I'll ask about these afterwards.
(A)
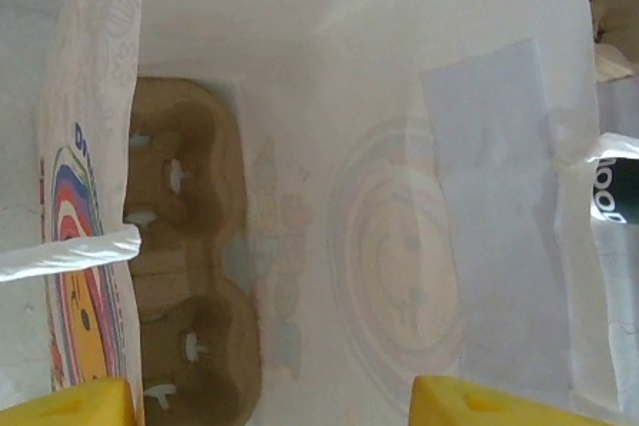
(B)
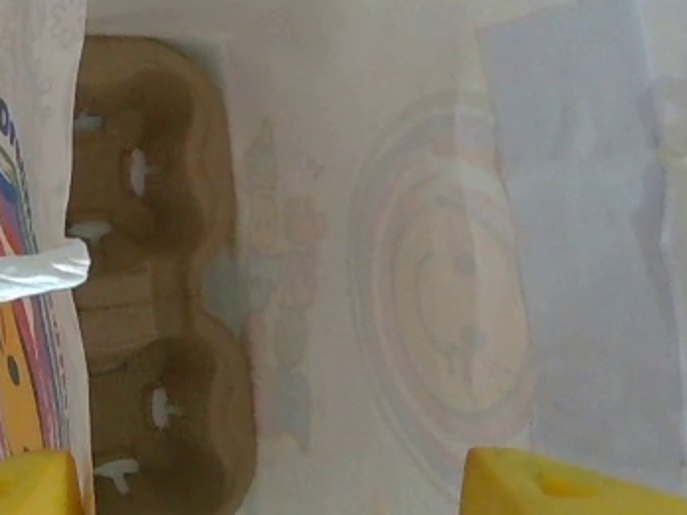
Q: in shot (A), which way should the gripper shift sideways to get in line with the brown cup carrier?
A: left
